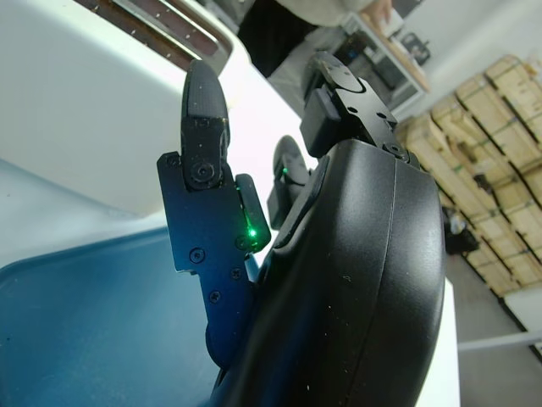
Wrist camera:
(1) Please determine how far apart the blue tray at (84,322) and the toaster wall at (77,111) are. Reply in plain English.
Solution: Straight line: 14.9 cm.
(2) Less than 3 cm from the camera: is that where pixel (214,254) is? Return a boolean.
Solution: false
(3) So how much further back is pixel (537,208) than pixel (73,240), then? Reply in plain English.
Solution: Approximately 205.3 cm.
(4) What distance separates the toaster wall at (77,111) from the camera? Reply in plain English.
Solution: Roughly 16.1 cm.
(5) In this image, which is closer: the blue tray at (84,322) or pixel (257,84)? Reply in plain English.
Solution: Should be the blue tray at (84,322).
